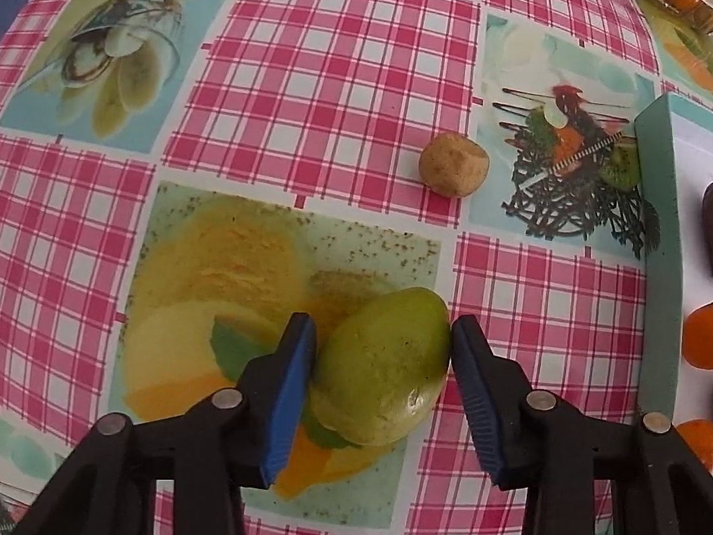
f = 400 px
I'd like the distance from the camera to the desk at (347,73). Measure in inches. 6.5 in.
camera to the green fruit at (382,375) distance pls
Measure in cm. 10.2 cm.
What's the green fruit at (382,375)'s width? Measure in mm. 38 mm.
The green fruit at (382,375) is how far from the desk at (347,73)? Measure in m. 0.124 m.
